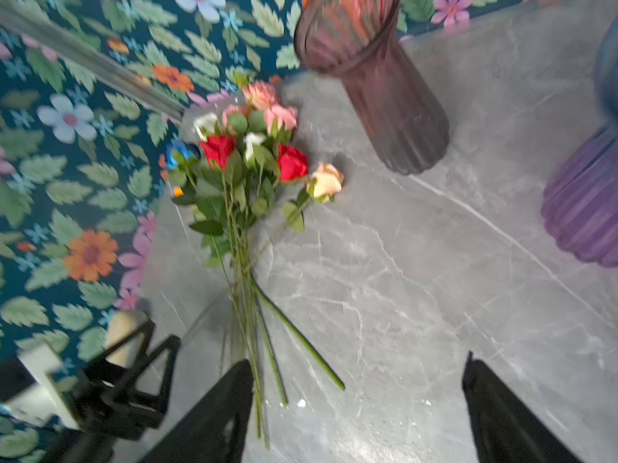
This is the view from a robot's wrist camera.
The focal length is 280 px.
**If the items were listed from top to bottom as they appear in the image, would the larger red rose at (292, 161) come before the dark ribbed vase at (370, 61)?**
no

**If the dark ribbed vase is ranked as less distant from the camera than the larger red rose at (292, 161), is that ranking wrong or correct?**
correct

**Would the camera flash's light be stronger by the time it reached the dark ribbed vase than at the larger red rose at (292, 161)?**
yes

